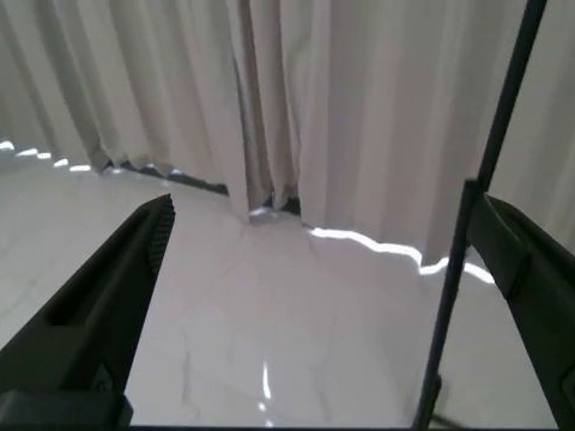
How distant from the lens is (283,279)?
152.1cm

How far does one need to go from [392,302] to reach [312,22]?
103.1 cm

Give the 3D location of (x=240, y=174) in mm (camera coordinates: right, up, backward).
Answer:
(-215, 185, -1762)

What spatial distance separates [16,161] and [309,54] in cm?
228.3

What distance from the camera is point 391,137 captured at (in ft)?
4.668

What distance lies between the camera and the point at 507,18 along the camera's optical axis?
1092 millimetres

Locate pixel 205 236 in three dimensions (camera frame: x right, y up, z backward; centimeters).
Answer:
(-37.6, -9.9, -177.7)

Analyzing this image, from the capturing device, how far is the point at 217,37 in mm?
1494

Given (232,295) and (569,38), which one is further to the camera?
(232,295)

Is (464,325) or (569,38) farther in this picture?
(464,325)

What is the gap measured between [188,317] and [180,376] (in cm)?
23.9

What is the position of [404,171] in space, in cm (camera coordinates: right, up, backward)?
(44.4, 16.4, -146.8)

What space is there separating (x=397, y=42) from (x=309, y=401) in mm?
1147

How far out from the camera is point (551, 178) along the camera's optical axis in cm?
124.3

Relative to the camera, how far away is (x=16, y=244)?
70.38 inches

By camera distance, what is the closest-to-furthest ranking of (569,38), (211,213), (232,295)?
(569,38), (232,295), (211,213)

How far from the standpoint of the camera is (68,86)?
7.109 feet

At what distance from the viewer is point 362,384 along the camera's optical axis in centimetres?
112.7

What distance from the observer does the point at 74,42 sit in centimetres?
197.8

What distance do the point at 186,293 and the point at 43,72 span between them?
159.1 centimetres

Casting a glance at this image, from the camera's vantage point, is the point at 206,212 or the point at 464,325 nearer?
the point at 464,325

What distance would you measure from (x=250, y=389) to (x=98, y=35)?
1.764m

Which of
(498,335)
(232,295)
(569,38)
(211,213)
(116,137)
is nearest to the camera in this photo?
(569,38)
